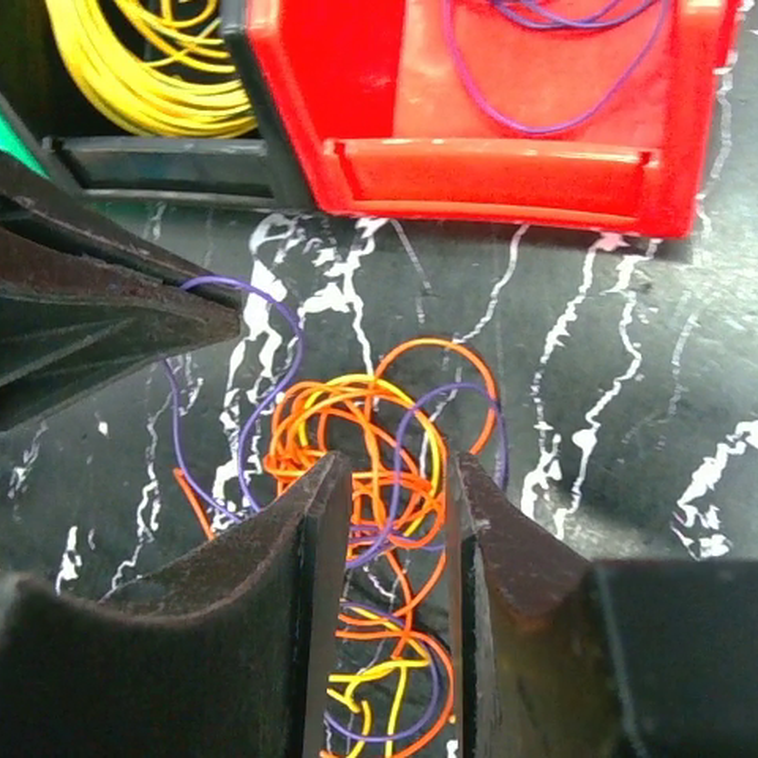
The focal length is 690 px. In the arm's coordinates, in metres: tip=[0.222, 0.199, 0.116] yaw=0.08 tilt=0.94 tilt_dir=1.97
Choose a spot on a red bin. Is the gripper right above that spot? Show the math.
Red bin: at (487, 166)
Spot straight below the gripper: (518, 433)
Gap right in the image ≈ 0.004 m
Gap up in the image ≈ 0.082 m
Image right, in the arm's axes = (cos(yaw), sin(yaw)) = (cos(0.08), sin(0.08)) = (0.997, 0.080)
Image up, in the arm's axes = (-sin(yaw), cos(yaw)) = (-0.080, 0.997)
Move = gap right · image right + gap up · image up = 0.004 · (0.997, 0.080) + 0.082 · (-0.080, 0.997) = (-0.003, 0.082) m
Goal = tip + move = (0.222, 0.199) + (-0.003, 0.082) = (0.219, 0.281) m
Distance to move = √((-0.003)² + 0.082²) = 0.082 m
Lined up (within 0.02 m)? 0.082 ≥ 0.02, so no
